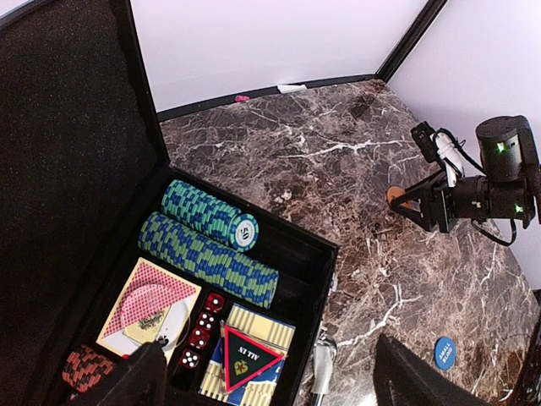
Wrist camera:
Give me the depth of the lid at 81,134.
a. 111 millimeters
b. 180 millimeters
b
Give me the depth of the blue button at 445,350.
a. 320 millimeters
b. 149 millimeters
a
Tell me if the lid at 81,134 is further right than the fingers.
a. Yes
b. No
b
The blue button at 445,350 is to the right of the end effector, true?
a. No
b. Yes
b
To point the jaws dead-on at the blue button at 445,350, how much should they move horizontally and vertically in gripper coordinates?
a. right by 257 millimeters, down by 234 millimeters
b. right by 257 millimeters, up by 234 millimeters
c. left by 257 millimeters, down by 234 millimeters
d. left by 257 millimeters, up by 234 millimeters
a
